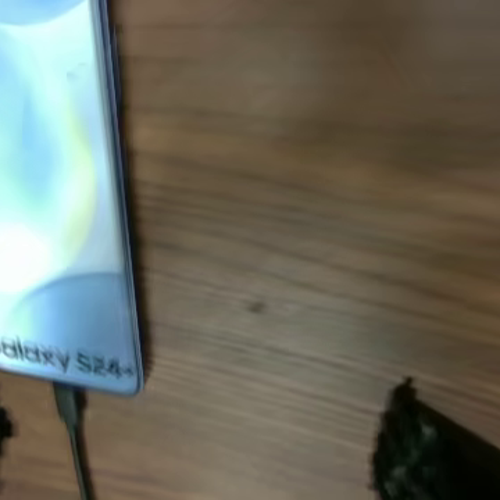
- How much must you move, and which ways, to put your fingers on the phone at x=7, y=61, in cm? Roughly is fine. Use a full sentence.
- The phone is 6 centimetres left, 7 centimetres up and 8 centimetres forward.
